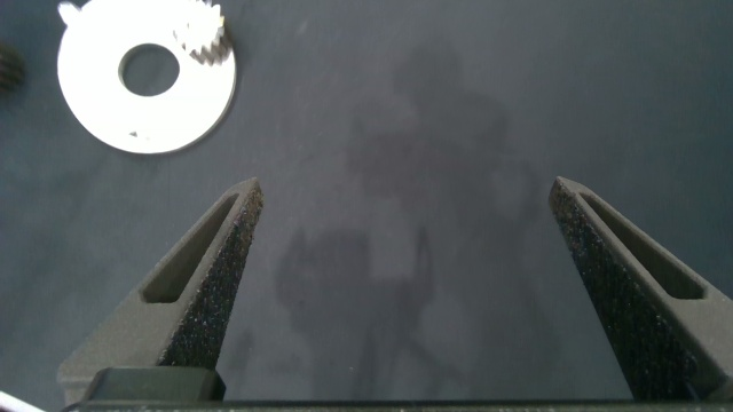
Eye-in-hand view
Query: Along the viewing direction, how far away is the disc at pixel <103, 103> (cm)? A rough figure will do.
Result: 30 centimetres
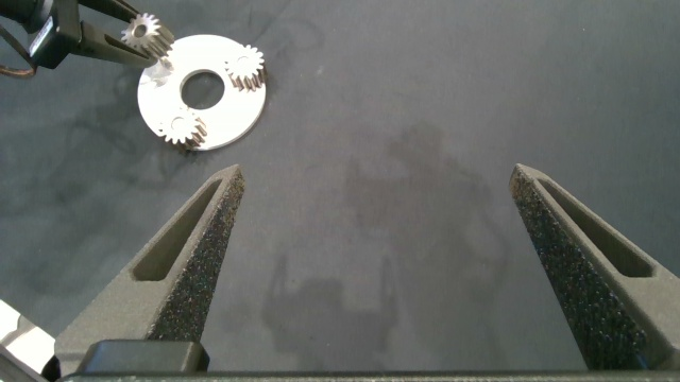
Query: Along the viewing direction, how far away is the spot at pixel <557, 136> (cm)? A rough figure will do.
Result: 40 centimetres
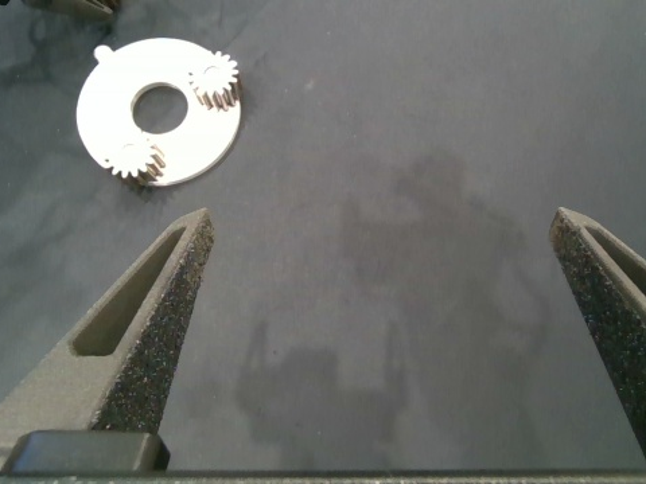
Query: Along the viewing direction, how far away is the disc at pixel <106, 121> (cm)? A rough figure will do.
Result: 38 centimetres
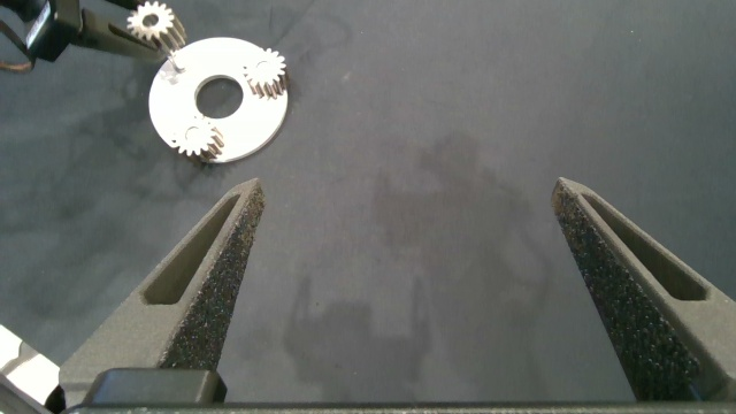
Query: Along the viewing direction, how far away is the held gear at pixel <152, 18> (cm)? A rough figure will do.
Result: 34 centimetres
